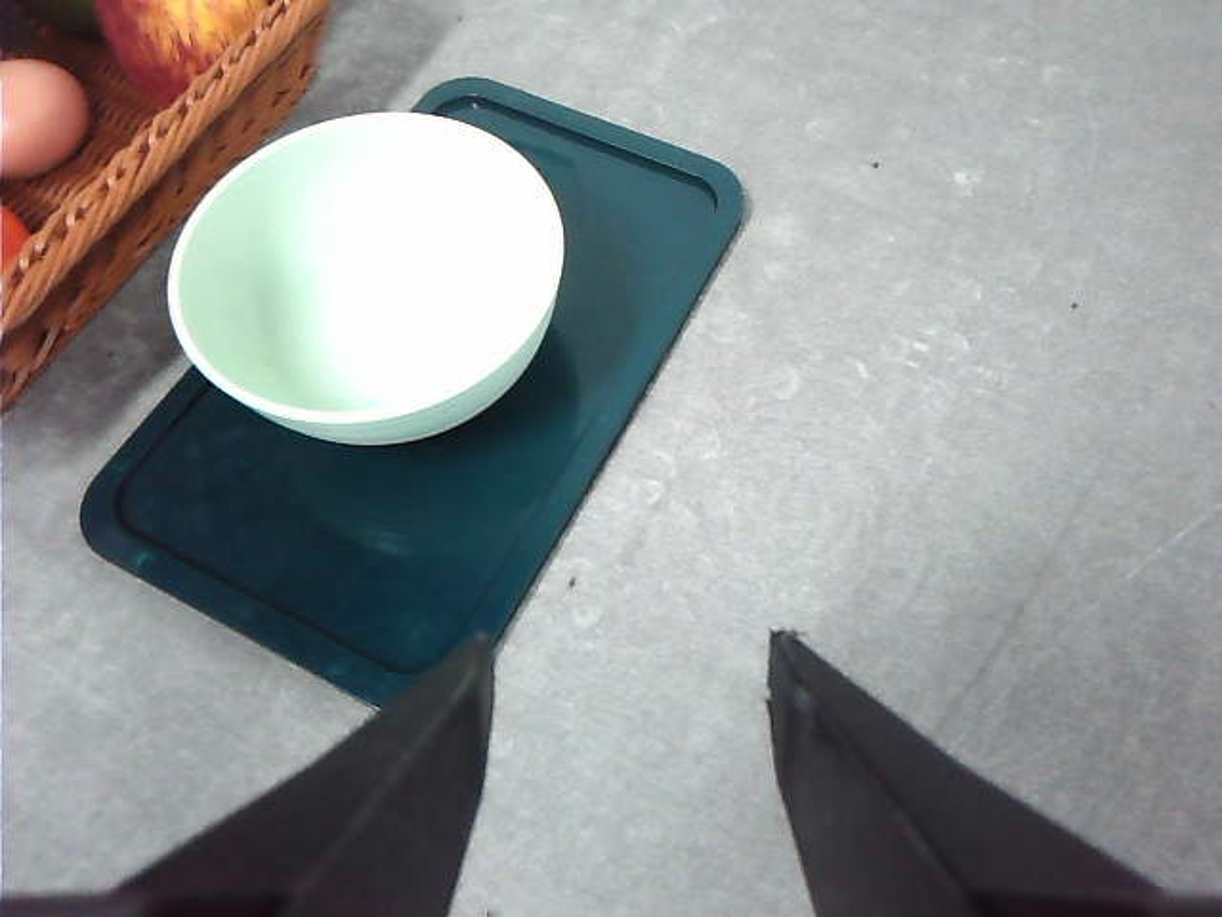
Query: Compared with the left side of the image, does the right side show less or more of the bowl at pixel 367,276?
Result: less
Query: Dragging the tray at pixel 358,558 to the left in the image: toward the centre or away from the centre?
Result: away from the centre
